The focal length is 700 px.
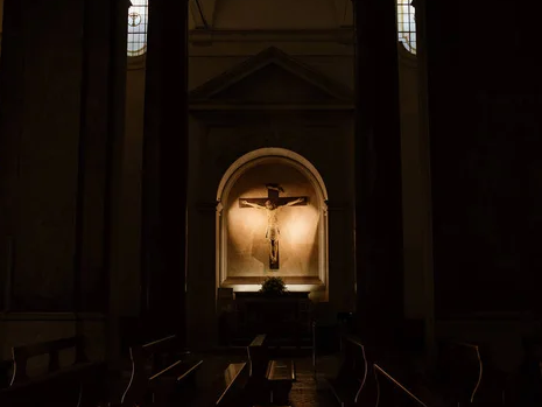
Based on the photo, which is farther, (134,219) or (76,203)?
(134,219)

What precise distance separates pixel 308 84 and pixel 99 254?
31.9 feet

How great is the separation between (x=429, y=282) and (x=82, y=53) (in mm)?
5550

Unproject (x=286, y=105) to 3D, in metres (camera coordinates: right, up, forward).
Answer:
(0.38, 2.48, 17.73)

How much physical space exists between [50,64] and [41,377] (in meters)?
6.15

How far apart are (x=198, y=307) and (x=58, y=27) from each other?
926cm

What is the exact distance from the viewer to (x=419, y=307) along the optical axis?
17.3 metres

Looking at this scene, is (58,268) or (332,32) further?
(332,32)

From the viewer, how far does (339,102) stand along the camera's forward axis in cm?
1758

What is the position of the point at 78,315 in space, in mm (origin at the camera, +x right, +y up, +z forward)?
(-2495, -1452, 9078)

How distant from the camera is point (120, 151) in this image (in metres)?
9.79

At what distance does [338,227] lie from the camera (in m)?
17.6

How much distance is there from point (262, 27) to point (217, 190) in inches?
186

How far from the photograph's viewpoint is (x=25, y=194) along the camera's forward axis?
371 inches

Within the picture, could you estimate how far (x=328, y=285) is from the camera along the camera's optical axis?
17.5 meters

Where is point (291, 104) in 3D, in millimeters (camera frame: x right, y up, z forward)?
(531, 2505, 17732)

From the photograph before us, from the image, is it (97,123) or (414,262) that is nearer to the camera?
(97,123)

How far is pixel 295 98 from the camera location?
17.8 metres

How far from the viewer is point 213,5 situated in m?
18.8

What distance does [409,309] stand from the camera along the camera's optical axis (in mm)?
17238

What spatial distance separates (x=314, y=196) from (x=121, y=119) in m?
9.62
